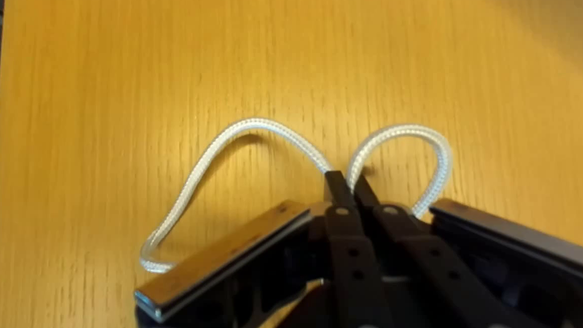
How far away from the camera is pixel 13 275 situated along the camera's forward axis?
200 mm

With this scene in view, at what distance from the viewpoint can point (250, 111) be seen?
215 millimetres

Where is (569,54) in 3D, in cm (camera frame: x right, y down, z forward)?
(17.0, -6.7, 22.9)

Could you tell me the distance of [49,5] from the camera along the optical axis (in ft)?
0.71

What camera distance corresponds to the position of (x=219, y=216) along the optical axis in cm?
20.8

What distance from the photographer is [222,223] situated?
208mm

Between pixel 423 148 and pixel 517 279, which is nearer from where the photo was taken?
pixel 517 279

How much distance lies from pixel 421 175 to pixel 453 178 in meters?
0.02

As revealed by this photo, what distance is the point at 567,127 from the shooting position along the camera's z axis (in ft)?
0.74

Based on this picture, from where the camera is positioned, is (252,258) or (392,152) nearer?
(252,258)

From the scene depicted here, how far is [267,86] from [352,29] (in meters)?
0.06

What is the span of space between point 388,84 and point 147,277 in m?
0.18

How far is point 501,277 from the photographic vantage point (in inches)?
4.36

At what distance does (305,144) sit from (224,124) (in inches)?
1.91

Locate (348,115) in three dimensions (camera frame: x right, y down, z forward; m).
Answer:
(0.034, -0.029, 0.218)

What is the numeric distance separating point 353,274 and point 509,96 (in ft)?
0.63

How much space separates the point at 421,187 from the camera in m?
0.22

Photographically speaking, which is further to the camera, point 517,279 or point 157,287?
point 517,279

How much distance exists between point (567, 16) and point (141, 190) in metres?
0.28

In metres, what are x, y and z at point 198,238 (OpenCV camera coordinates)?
(-0.052, 0.041, 0.206)

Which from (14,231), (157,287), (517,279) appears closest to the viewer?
(157,287)

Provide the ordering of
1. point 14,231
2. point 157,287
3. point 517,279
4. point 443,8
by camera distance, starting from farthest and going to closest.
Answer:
point 443,8, point 14,231, point 517,279, point 157,287

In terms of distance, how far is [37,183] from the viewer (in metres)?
0.20
